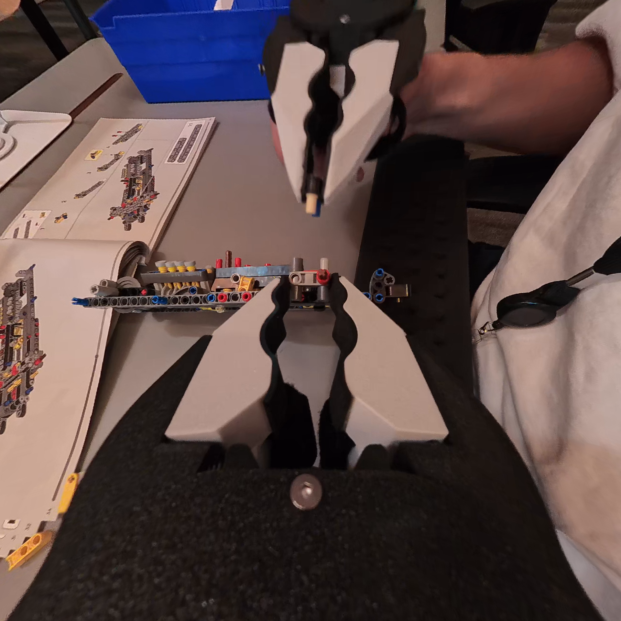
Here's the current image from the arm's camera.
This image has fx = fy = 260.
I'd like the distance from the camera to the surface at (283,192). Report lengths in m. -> approximately 0.320 m
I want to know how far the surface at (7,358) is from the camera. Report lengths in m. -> approximately 0.232 m
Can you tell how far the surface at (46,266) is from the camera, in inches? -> approximately 10.3 in
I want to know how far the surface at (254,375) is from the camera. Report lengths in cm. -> approximately 7.9 cm
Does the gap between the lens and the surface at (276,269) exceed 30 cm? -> no
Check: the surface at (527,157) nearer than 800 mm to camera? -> yes
